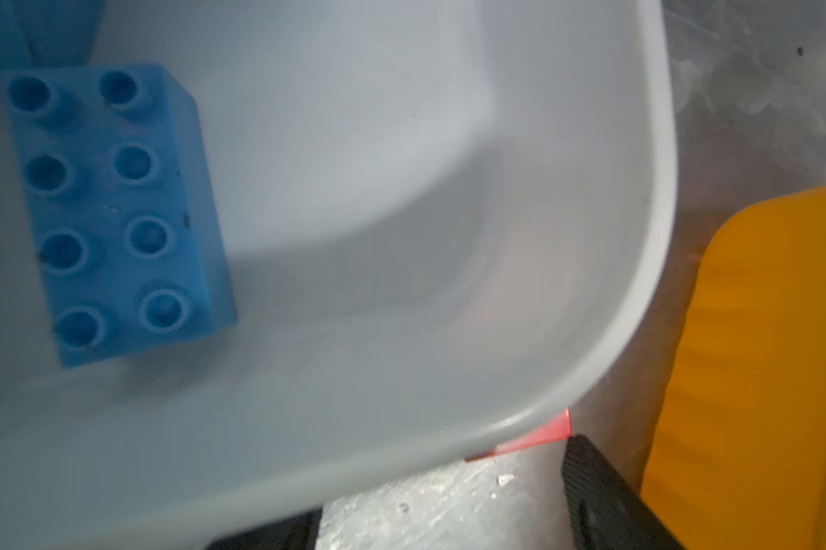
Prompt: As seen from the wrist camera, should the yellow tub at (x=816, y=461) be pushed left or right so that it lines up with the gripper?
Response: left

Prompt: Looking through the camera, how would the white tub at (x=429, y=87) have to move, left/right, up/down and forward/back, to end up at the yellow tub at (x=816, y=461)? A rough figure will do.
Response: 98mm to the right, 102mm down and 36mm back

